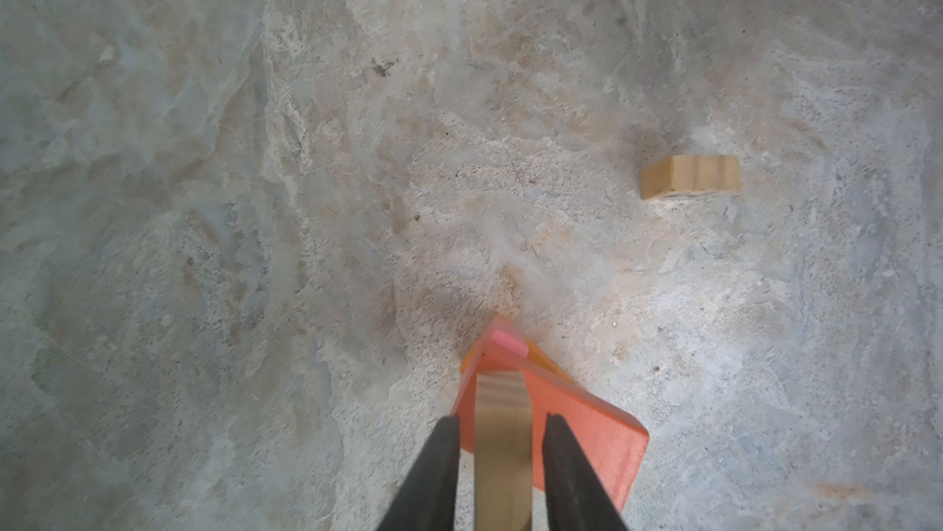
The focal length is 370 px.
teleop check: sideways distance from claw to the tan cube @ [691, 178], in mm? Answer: Probably 82 mm to the right.
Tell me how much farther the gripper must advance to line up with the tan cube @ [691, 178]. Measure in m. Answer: About 0.084 m.
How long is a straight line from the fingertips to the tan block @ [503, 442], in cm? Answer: About 0.7 cm straight-line.
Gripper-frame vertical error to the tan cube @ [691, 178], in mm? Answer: Go 34 mm up.
